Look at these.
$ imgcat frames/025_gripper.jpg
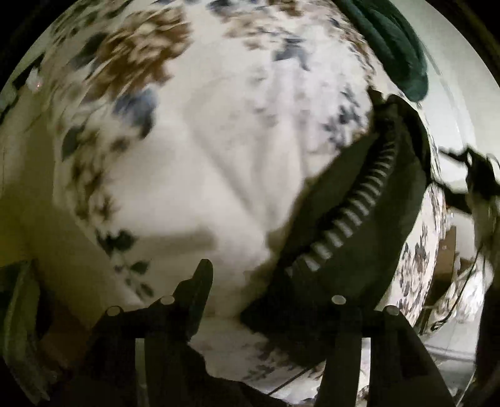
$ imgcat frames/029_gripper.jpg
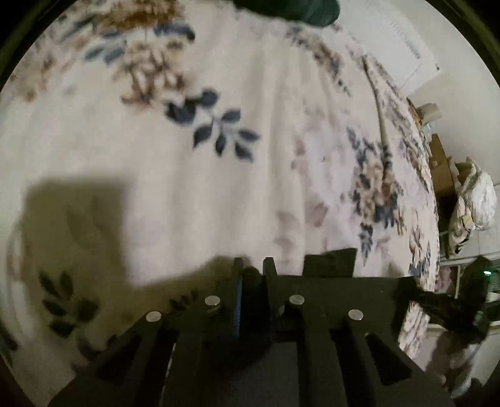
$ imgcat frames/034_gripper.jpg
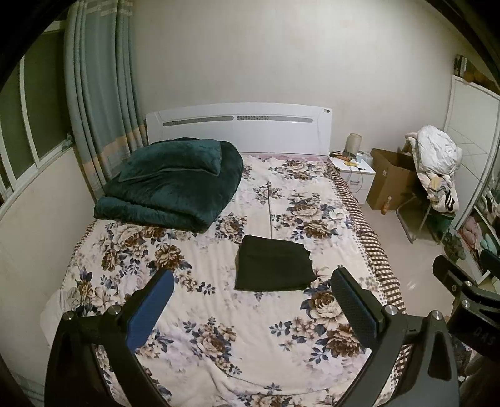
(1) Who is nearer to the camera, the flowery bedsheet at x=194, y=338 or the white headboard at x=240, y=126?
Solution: flowery bedsheet
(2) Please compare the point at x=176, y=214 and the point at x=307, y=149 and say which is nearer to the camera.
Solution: point at x=176, y=214
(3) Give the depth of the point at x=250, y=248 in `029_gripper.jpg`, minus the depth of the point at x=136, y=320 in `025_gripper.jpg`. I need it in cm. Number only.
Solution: 6.7
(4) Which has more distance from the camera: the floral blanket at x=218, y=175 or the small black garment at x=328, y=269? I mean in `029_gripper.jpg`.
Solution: small black garment
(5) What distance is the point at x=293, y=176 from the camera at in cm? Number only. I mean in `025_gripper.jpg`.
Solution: 18.3
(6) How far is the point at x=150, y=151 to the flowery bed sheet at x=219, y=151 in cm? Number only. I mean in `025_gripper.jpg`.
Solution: 5.9
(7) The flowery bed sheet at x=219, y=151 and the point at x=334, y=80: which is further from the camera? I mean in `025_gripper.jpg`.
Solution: point at x=334, y=80
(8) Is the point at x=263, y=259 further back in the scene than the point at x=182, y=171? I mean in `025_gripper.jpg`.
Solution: Yes.
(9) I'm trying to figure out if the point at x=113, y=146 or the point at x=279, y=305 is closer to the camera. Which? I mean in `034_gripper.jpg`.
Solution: point at x=279, y=305
